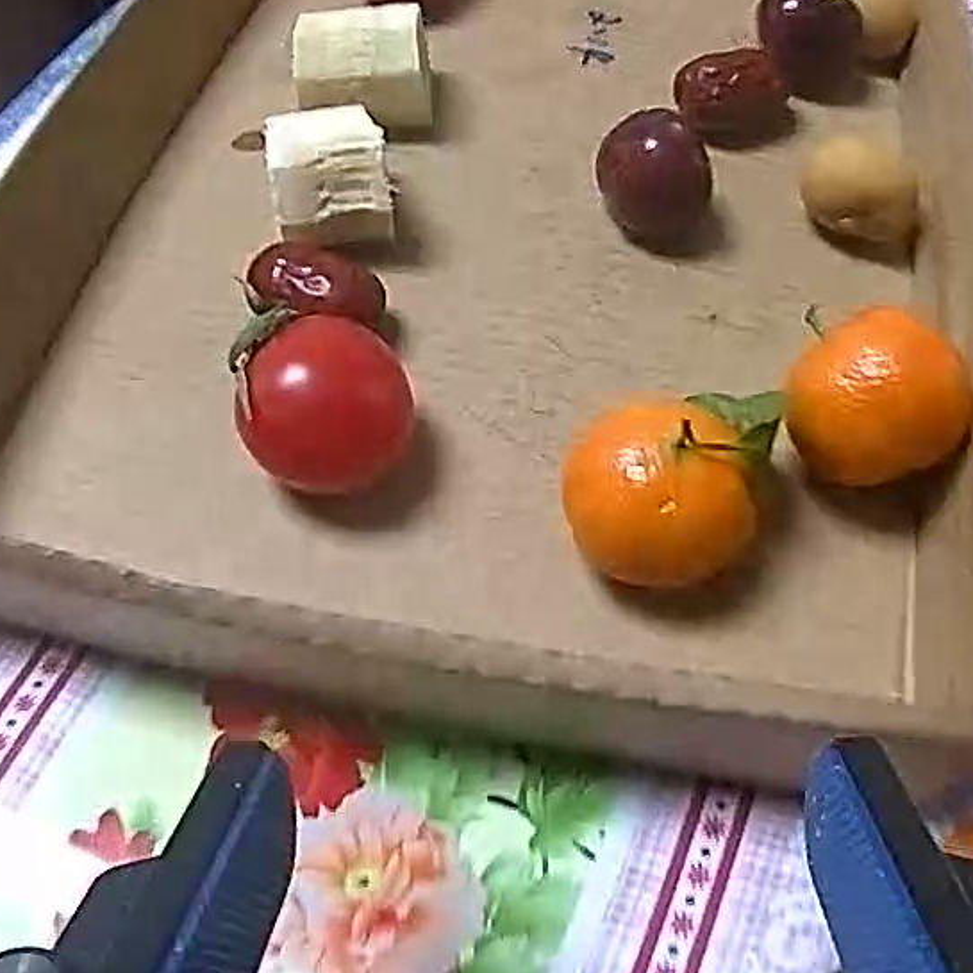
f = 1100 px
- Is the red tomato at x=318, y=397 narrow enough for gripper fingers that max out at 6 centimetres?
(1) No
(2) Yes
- 2
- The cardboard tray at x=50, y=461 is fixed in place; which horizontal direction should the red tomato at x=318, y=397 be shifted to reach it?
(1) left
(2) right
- 1
